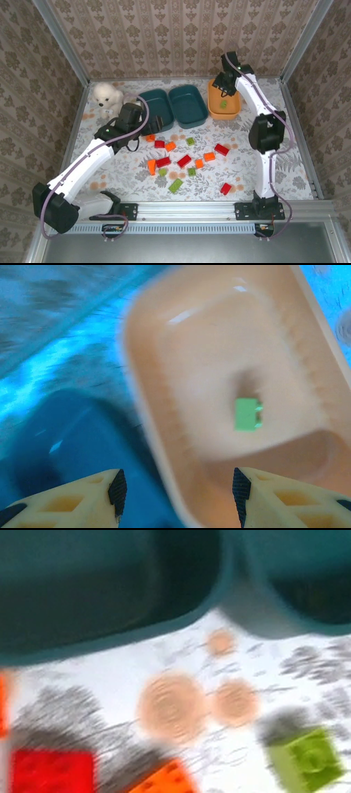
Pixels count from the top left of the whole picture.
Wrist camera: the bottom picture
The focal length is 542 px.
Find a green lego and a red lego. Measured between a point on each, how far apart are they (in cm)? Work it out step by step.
Green lego: at (304, 759), depth ≈ 31.2 cm
Red lego: at (52, 781), depth ≈ 26.2 cm
Offset across the image ≈ 13.9 cm
Depth offset = 31.2 − 26.2 = 5.0 cm
Straight-line distance = √(offset across the image² + depth offset²) = √(13.9² + 5.0²) = 14.8 cm
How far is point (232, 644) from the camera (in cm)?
33.7
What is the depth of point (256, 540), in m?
0.36
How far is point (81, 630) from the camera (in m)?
0.30
